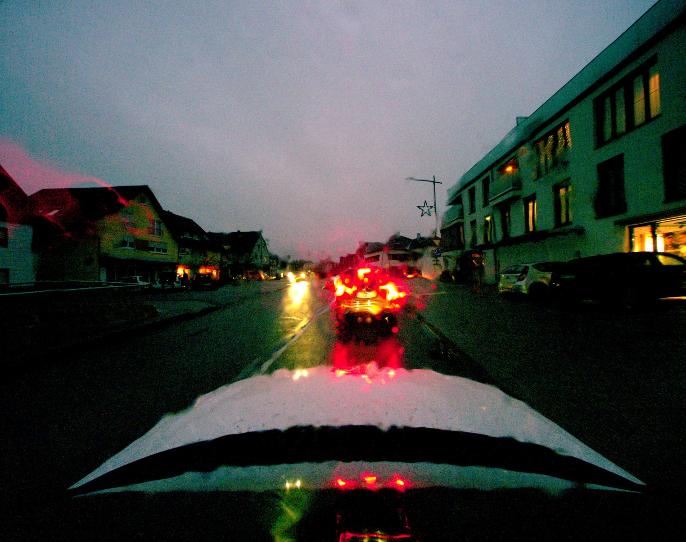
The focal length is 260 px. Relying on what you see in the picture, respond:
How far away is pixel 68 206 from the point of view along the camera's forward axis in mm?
28051

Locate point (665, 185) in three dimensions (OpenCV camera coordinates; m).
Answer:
(11.60, -3.03, 9.37)

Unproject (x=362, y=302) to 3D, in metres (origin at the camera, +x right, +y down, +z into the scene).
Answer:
(0.40, 0.90, 7.16)

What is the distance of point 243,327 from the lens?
277 inches

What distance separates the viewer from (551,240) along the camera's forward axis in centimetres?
1458

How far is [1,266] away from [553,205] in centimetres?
3914

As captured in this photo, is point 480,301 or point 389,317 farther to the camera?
point 480,301

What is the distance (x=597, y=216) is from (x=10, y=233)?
39.6 metres

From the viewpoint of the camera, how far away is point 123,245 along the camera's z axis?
2931 centimetres

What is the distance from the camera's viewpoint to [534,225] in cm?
1633

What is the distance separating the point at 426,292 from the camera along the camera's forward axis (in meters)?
15.2

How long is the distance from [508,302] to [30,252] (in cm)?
3525

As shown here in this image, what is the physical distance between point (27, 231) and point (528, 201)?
3915 cm

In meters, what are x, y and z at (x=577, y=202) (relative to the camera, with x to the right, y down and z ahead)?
(11.54, -3.35, 12.90)

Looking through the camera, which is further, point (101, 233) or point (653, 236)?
point (101, 233)

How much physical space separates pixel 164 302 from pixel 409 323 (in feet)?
36.6

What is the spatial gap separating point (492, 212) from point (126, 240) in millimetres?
38117

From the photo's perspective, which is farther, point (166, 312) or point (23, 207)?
point (23, 207)

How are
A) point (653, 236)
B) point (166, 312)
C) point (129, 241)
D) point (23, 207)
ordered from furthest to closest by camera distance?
point (129, 241) > point (23, 207) > point (653, 236) > point (166, 312)

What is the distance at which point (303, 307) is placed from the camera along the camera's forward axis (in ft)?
36.1

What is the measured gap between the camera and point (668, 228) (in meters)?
10.8

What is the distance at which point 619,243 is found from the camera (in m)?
10.9

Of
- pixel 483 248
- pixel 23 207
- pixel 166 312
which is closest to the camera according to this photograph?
pixel 166 312
